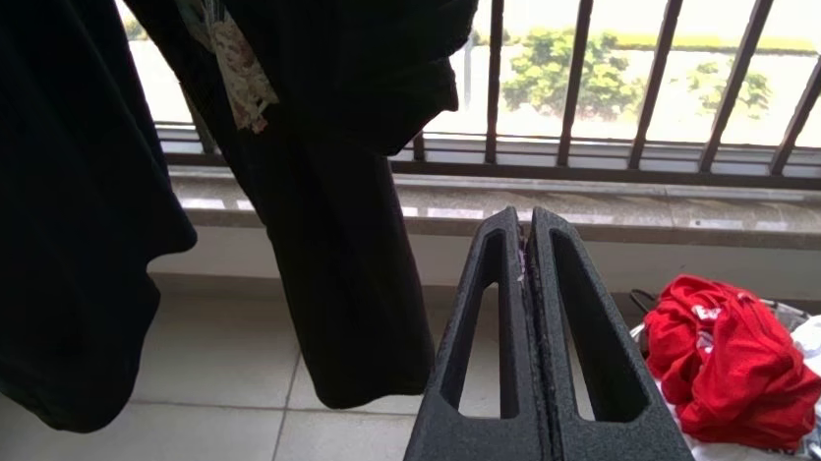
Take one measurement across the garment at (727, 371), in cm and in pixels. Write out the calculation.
Real size ≈ 22.4 cm
Opposite edges: (668, 286), (781, 448)
Size in the image = sqrt((781 - 668)^2 + (448 - 286)^2) = 198 px
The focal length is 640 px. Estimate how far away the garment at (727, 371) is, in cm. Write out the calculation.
Depth = focal length * real size / size in the image = 640 * 22.4 / 198 = 72.4 cm
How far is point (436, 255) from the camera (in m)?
1.278
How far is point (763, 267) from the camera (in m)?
1.256
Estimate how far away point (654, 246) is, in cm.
121.3
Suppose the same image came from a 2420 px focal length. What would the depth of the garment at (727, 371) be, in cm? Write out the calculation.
Depth = focal length * real size / size in the image = 2420 * 22.4 / 198 = 273.8 cm
